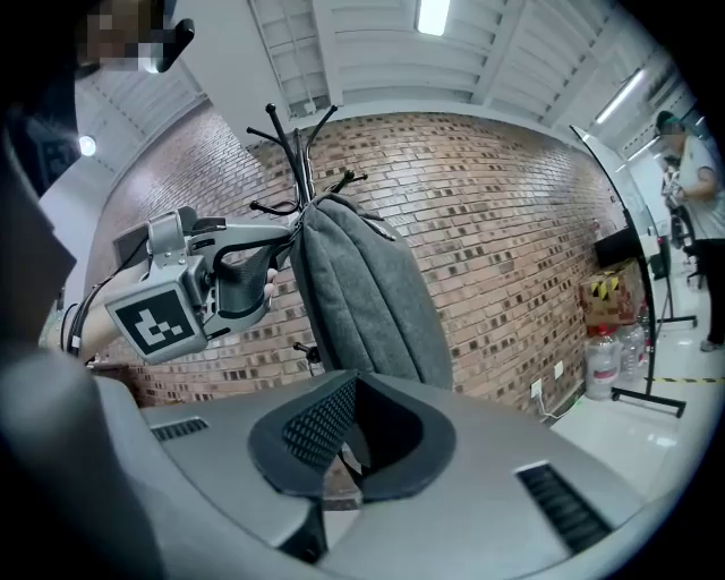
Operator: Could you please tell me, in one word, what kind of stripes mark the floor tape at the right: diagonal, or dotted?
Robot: Diagonal
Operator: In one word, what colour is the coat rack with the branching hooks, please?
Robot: Black
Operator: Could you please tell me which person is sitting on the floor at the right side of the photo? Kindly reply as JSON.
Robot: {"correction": "The person at the right side of the photo is standing, not sitting on the floor."}
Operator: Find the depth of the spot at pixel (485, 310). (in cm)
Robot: Approx. 71.1 cm.
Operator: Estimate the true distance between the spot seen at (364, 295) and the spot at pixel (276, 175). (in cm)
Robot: Approx. 111.4 cm.
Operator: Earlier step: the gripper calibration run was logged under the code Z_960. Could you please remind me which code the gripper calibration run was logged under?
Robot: The gripper calibration run was logged under the code Z_960.
